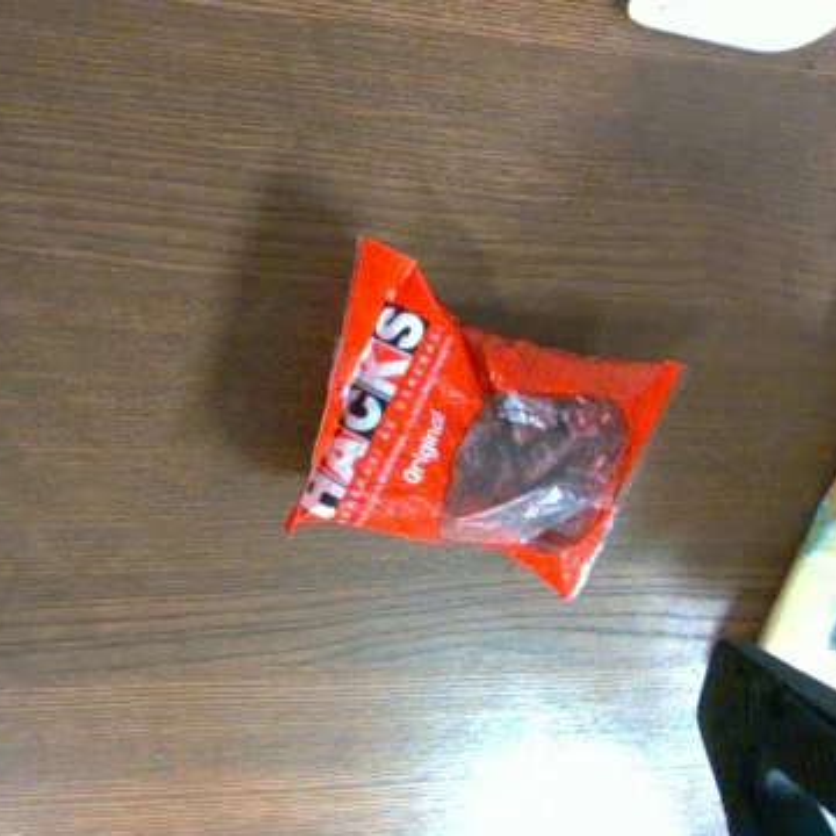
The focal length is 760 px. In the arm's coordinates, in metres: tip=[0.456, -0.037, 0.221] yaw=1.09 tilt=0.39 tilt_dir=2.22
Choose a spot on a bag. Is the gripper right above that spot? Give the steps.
Bag: at (486, 428)
Where the gripper would land: (240, 444)
Offset right in the picture ~ 0.096 m
Offset up in the picture ~ 0.011 m
Picture right, in the arm's axes = (cos(yaw), sin(yaw)) = (cos(1.09), sin(1.09)) = (0.462, 0.887)
Picture up, in the arm's axes = (-sin(yaw), cos(yaw)) = (-0.887, 0.462)
Move = offset right * picture right + offset up * picture up = 0.096 * (0.462, 0.887) + 0.011 * (-0.887, 0.462) = (0.035, 0.090) m
New position = tip + move = (0.456, -0.037) + (0.035, 0.090) = (0.491, 0.053) m
Length of the move = sqrt(0.035**2 + 0.090**2) = 0.097 m
Lined up (within 0.02 m)? 0.097 >= 0.02, so no
